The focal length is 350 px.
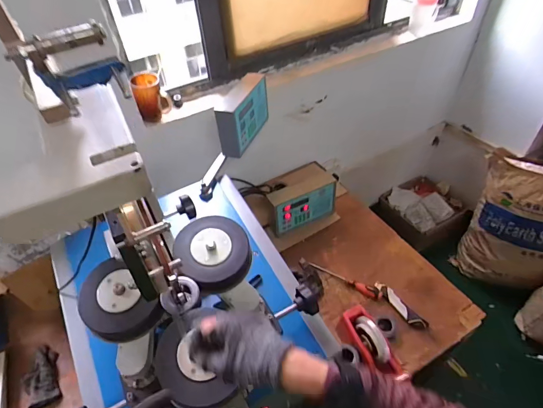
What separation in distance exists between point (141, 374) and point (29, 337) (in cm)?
56.7

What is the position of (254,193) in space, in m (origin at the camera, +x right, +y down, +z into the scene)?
(-0.062, -0.038, 1.233)

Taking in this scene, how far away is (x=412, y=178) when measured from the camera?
1.930 m

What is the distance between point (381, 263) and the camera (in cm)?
108.3

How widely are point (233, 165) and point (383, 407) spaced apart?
100.6cm

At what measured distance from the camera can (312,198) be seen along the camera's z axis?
1093 millimetres

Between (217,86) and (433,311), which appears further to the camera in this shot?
(217,86)

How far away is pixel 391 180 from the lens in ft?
5.932

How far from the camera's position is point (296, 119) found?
124.7cm

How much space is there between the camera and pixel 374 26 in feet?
3.989

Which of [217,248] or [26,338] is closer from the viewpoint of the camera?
[217,248]

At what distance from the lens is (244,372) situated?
14.13 inches

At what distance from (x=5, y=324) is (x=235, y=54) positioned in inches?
40.84

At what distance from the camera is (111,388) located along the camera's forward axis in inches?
26.32

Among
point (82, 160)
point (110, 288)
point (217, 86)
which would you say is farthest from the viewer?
point (217, 86)

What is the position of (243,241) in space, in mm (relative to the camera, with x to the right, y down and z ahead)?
(-49, 66, 608)

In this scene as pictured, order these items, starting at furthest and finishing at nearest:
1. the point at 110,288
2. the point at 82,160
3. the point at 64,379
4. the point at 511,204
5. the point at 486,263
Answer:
1. the point at 486,263
2. the point at 511,204
3. the point at 64,379
4. the point at 110,288
5. the point at 82,160

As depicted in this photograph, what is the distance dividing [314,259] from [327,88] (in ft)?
1.935

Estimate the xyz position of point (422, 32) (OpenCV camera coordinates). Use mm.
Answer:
(543, -623, 1268)

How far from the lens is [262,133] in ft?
4.140

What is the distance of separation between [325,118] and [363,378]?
1040 mm

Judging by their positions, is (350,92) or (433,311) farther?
(350,92)

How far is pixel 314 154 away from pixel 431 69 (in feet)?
2.535
